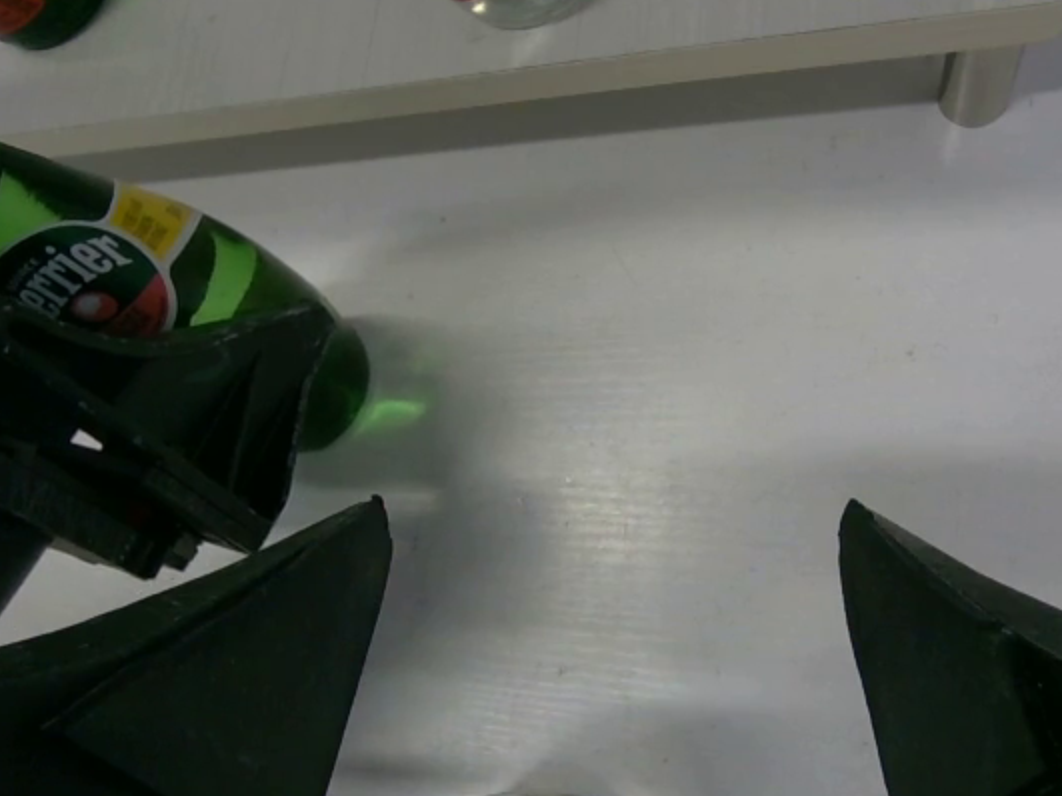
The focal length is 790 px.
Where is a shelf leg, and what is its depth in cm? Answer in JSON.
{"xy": [979, 79], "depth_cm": 26.7}
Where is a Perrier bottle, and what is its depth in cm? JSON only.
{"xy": [95, 253], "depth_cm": 20.6}
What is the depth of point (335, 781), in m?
0.28
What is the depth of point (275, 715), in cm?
10.5
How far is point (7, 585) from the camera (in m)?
0.19
